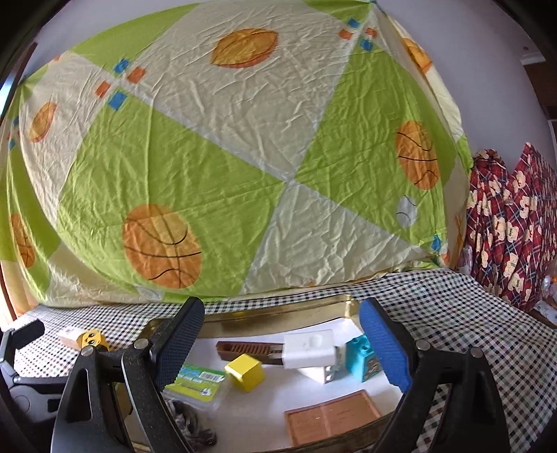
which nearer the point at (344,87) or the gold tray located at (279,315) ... the gold tray located at (279,315)
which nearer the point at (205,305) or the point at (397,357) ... the point at (397,357)
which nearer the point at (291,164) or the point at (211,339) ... the point at (211,339)
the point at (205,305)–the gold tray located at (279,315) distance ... 189 mm
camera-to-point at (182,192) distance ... 327 mm
